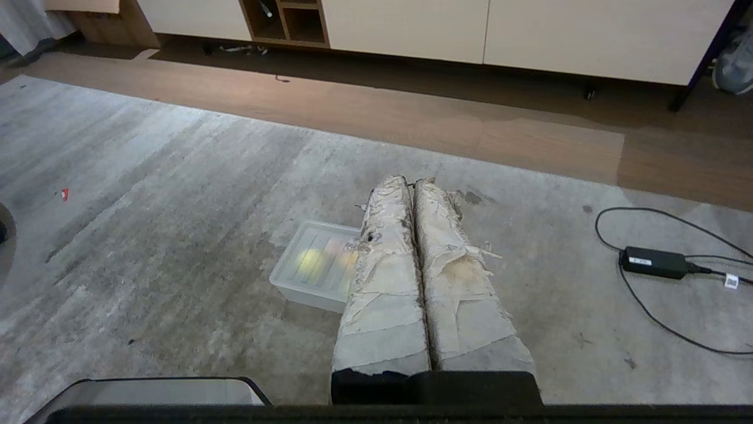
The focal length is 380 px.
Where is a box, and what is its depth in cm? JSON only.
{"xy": [306, 293], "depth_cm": 74.6}
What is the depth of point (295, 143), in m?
1.216
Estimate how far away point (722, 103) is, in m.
1.165
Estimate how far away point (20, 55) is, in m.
1.938
